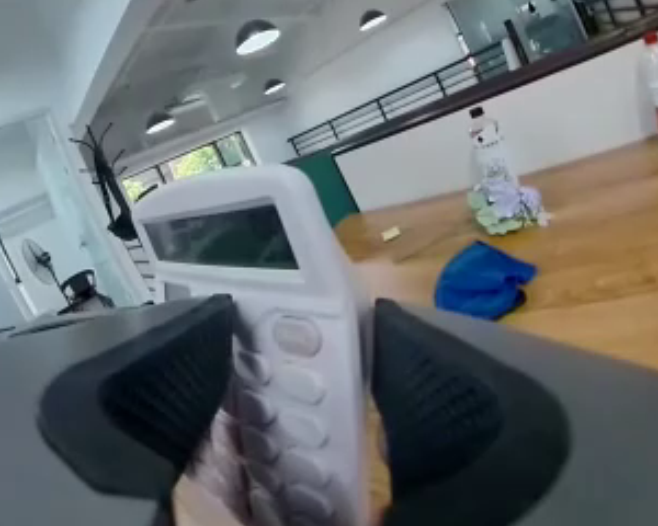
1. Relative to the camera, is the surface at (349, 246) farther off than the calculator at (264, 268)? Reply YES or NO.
YES
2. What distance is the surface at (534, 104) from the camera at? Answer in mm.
Roughly 636mm.
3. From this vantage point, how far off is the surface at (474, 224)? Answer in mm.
The surface at (474, 224) sits about 687mm away.
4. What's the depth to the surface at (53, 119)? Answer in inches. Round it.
95in.
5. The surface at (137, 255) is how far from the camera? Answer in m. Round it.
The depth is 3.29m.
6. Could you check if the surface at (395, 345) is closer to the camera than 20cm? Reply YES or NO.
YES
